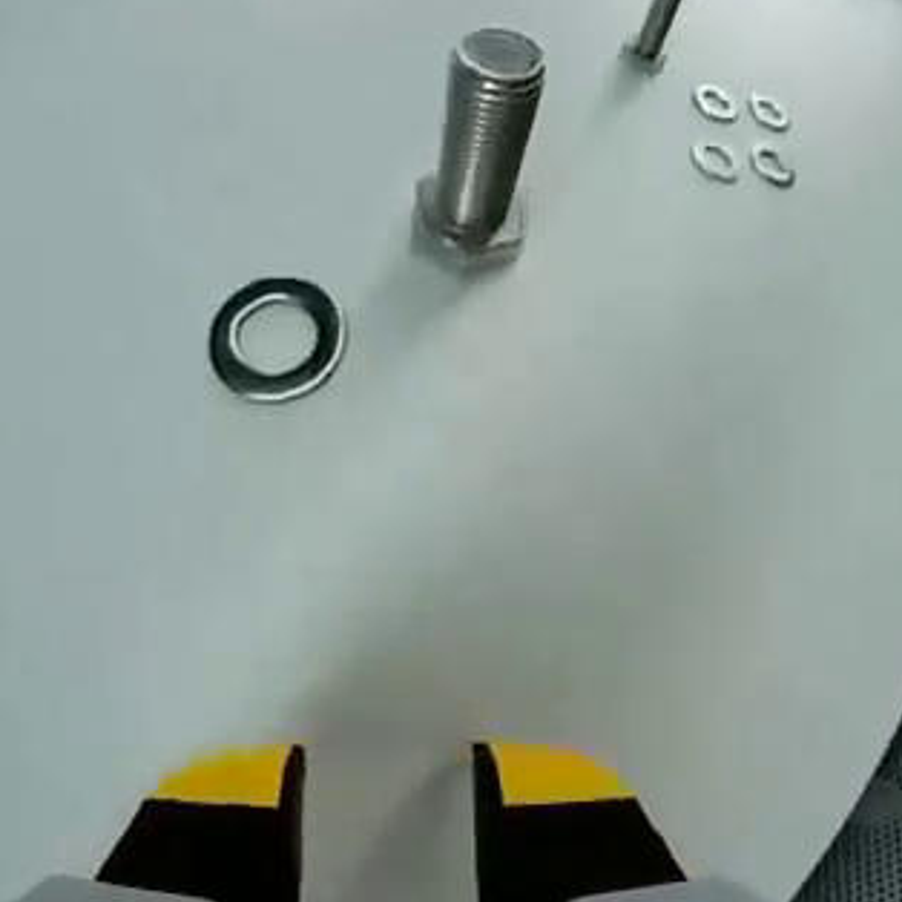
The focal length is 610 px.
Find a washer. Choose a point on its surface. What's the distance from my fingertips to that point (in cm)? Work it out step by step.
Where the fingertips would meet: at (365, 713), depth ≈ 12.4 cm
Washer: at (262, 294), depth ≈ 15.7 cm
Ahead = object depth - fingertip depth = 15.7 - 12.4 = 3.3 cm
Right of the fingertips ≈ -2.8 cm
Down from the fingertips ≈ -10.0 cm
Straight-line distance = sqrt(ahead^2 + right^2 + down^2) = sqrt(3.3^2 + (-2.8)^2 + (-10.0)^2) = 10.9 cm
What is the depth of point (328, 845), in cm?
13.2
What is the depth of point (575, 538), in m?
0.14
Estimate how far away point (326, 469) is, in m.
0.15
